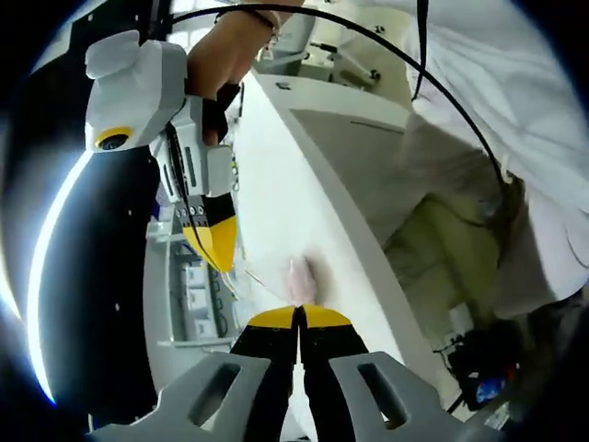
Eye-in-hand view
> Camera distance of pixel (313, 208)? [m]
0.172 m
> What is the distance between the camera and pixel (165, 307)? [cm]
235.0 cm
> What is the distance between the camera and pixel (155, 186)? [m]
3.706 m
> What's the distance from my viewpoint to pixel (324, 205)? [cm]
15.1 cm
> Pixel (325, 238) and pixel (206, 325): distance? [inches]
98.5 in
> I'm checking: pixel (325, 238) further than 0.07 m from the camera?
Yes
